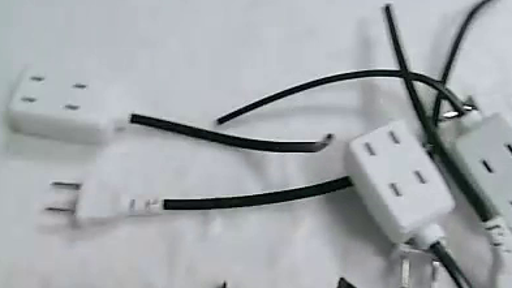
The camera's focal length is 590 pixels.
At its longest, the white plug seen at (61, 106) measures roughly 5.0 cm.
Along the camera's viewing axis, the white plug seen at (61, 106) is 28.3 cm out.
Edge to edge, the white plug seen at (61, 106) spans 3.2 cm.
